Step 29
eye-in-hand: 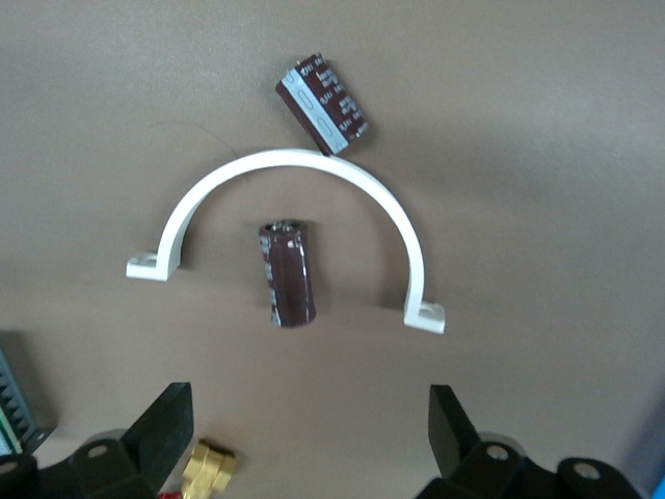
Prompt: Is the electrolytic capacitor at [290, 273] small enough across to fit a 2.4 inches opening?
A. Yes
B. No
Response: A. Yes

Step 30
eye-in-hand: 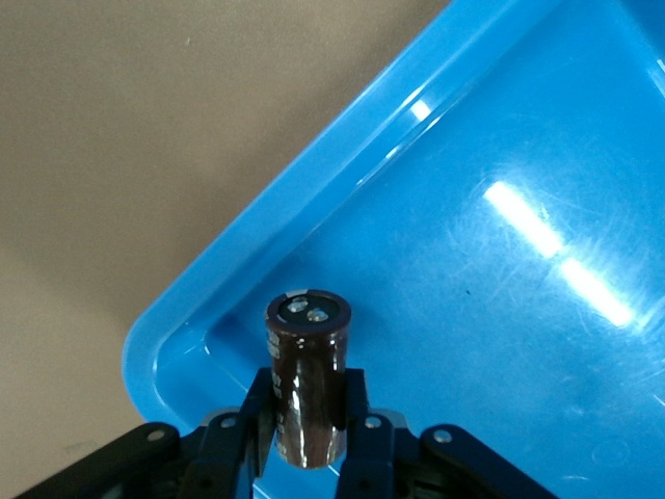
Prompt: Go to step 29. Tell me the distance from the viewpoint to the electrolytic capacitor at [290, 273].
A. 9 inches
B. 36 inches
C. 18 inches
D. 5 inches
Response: A. 9 inches

